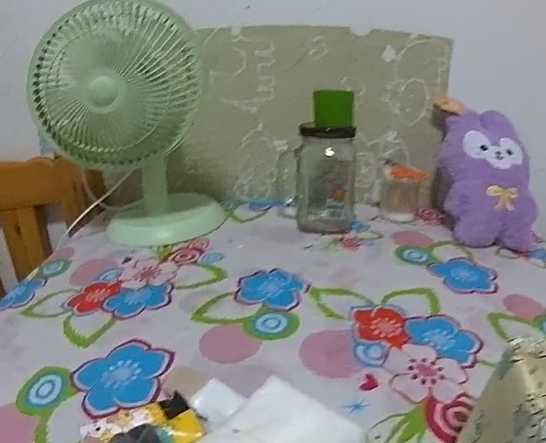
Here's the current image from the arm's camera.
the surface at (35, 6) depth value: 632mm
the surface at (442, 50) depth from viewpoint: 608mm
the surface at (418, 398) observed depth: 286mm
the surface at (231, 406) observed depth: 263mm
depth at the surface at (401, 419): 267mm
